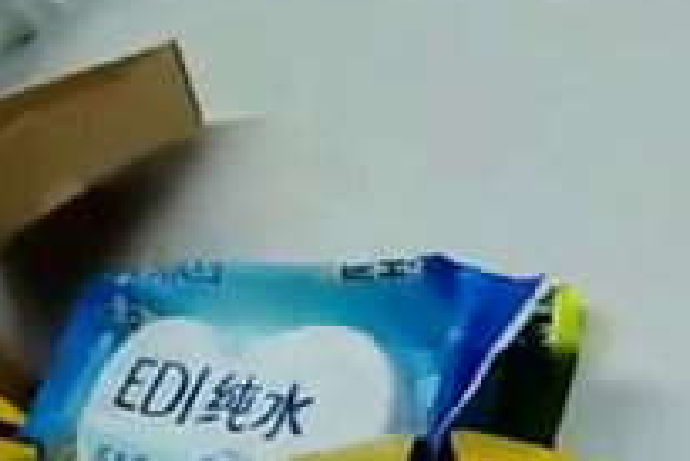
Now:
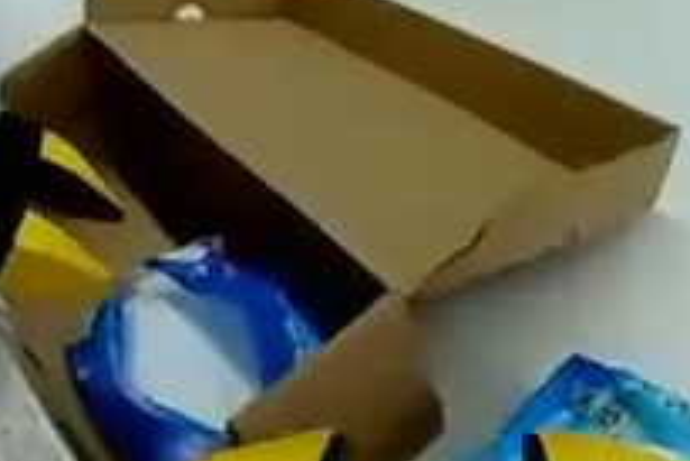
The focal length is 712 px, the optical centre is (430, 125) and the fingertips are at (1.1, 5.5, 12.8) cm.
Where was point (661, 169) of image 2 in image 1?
[178, 90]
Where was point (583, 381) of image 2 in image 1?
[104, 302]
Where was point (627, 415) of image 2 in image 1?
[143, 308]
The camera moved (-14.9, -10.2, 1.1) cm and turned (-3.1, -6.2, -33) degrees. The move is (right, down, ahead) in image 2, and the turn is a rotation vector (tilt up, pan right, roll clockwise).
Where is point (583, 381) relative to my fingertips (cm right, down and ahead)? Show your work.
Same point in image 1: (104, 302)
Lens distortion: too large to triangulate
Estimated depth ≈ 22.6 cm
Right of the camera ≈ 5.2 cm
Down from the camera ≈ 8.7 cm
Offset = (right, down, depth) − fingertips = (5.2, 8.7, 22.6) − (1.1, 5.5, 12.8) = (4.1, 3.2, 9.8) cm
Would the fingertips close on that exact spot? no
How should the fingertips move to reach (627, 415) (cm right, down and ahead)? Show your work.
Same point in image 1: (143, 308)
Lens distortion: too large to triangulate
Estimated depth ≈ 21.5 cm
Right of the camera ≈ 6.5 cm
Down from the camera ≈ 9.6 cm
Offset = (right, down, depth) − fingertips = (6.5, 9.6, 21.5) − (1.1, 5.5, 12.8) = (5.4, 4.1, 8.7) cm
Would the fingertips close on that exact spot? no
